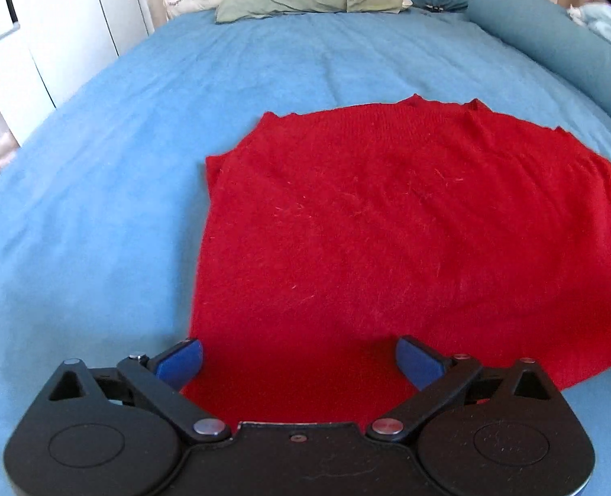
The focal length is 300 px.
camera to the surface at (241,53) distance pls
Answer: Approx. 44.7 centimeters
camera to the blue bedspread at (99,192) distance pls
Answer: Approx. 23.4 centimeters
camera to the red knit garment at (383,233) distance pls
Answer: Approx. 17.4 centimeters
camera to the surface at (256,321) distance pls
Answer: Approx. 14.7 centimeters
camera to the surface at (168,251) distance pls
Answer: Approx. 18.6 centimeters
